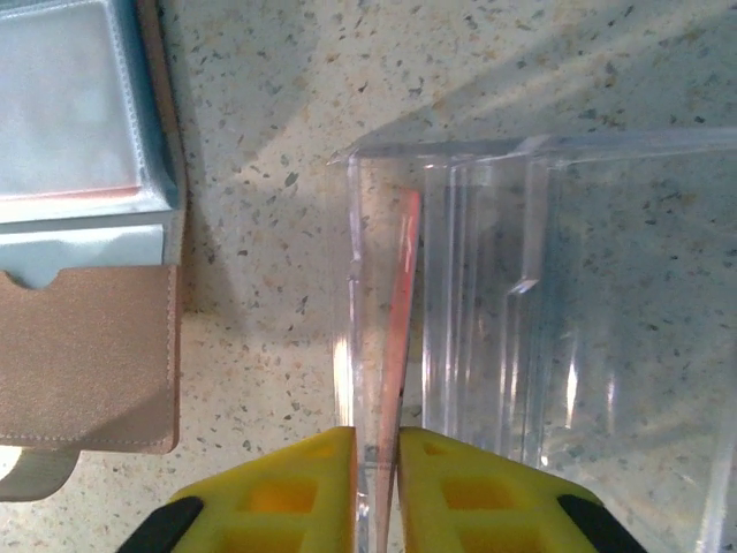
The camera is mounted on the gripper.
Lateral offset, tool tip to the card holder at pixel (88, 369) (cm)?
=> Left: 9.2 cm.
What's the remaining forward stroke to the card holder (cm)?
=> 4.7 cm.
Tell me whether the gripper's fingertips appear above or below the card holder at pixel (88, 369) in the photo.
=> Below.
